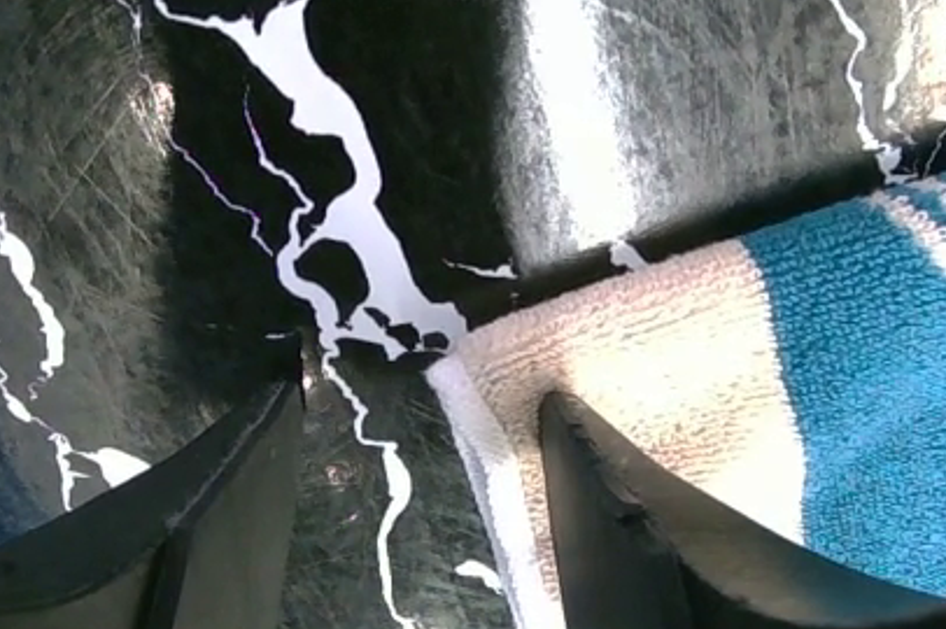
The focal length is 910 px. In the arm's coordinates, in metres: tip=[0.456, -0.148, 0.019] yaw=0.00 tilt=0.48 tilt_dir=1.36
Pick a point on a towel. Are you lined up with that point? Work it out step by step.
Towel: pixel (919, 373)
Spot straight below the gripper: (417, 396)
Error right in the picture ≈ 0.079 m
Error up in the picture ≈ 0.009 m
Picture right, in the arm's axes = (cos(yaw), sin(yaw)) = (cos(0.00), sin(0.00)) = (1.000, 0.000)
Picture up, in the arm's axes = (-sin(yaw), cos(yaw)) = (0.000, 1.000)
Move = error right × picture right + error up × picture up = 0.079 × (1.000, 0.000) + 0.009 × (0.000, 1.000) = (0.079, 0.009) m
New position = tip + move = (0.456, -0.148) + (0.079, 0.009) = (0.535, -0.139) m
Distance to move = √(0.079² + 0.009²) = 0.080 m
Lined up (within 0.02 m)? 0.080 ≥ 0.02, so no
